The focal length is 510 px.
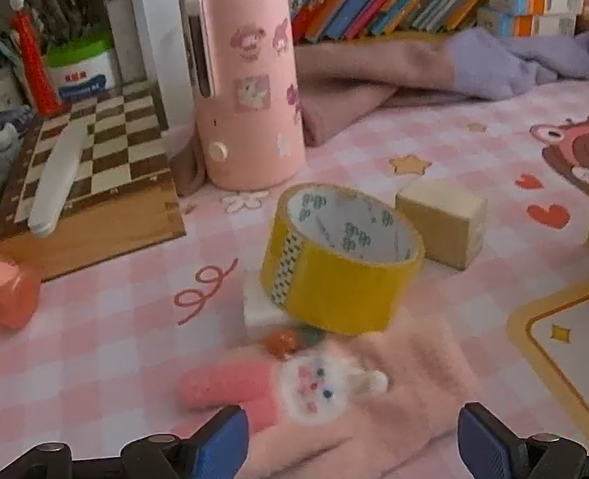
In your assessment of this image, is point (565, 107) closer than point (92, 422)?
No

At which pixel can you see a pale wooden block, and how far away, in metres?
(442, 220), 0.301 metres

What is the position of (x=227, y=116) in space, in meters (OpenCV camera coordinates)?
(-0.051, -0.093, 0.375)

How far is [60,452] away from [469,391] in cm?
18.3

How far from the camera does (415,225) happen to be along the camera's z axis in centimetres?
31.5

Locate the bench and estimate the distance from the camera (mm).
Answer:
(489, 148), 440 mm

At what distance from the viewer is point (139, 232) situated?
0.359 metres

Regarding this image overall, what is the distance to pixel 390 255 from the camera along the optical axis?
29.5cm

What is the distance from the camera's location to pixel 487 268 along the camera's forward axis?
31.1cm

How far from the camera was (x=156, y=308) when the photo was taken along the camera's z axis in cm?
31.4

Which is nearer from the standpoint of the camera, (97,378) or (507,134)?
(97,378)

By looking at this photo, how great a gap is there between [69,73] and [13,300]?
0.353 m

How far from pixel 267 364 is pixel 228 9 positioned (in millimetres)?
237

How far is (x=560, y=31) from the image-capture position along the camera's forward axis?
2.006ft

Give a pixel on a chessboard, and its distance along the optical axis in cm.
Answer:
(101, 162), 39.1 cm

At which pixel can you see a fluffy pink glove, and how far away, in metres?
(353,400), 0.234 metres

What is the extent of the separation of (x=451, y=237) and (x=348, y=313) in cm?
9.5

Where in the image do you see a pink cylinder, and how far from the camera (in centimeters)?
(251, 80), 35.9 centimeters

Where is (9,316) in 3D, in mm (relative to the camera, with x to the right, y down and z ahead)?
(-190, 46, 298)

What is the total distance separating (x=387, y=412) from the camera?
22.2 centimetres

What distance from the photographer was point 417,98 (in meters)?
0.523

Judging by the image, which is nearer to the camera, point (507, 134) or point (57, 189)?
point (57, 189)
